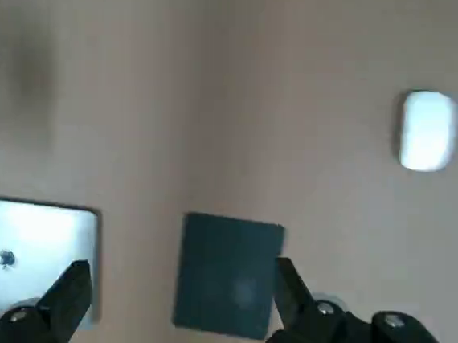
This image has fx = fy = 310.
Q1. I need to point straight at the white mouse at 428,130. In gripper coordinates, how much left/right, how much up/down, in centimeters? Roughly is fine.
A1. Right: 33 cm, then up: 5 cm.

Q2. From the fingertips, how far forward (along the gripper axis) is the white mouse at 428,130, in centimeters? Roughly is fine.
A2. 29 cm.

